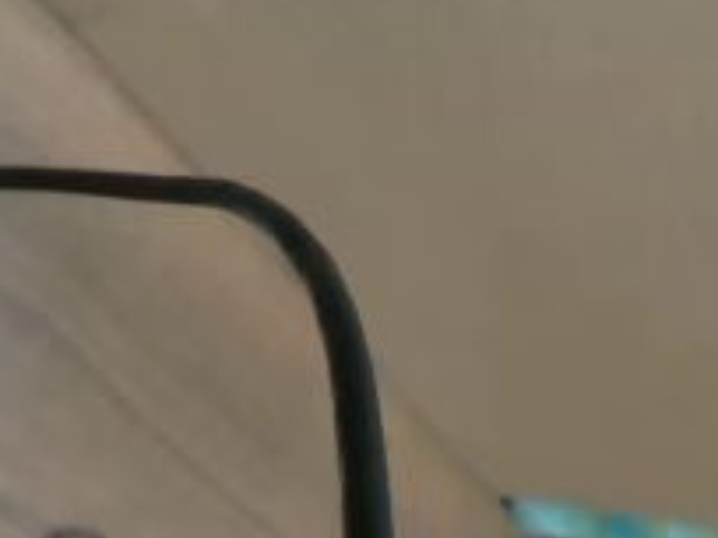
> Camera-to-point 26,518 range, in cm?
68 centimetres
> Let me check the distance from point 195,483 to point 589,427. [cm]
34 centimetres
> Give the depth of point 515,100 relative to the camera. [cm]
64 centimetres
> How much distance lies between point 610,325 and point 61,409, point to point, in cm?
37 centimetres
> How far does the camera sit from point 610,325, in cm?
80 centimetres
